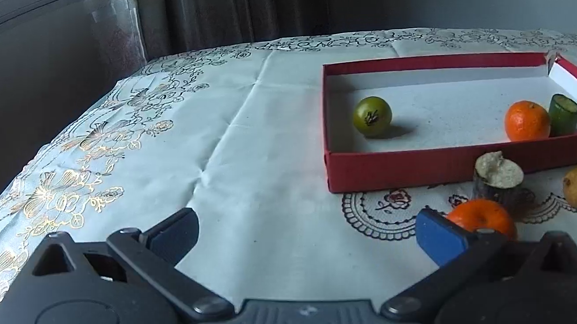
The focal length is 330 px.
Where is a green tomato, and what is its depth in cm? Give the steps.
Position in the image: (372, 115)
Endpoints: (358, 130), (386, 102)
Size in the image = sqrt((386 - 358)**2 + (130 - 102)**2) = 40 px
Real size ~ 3.4 cm
Depth = focal length * real size / size in the image = 330 * 3.4 / 40 = 28.1 cm
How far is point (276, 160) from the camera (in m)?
0.272
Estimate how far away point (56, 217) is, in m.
0.225
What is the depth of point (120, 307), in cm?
5.3
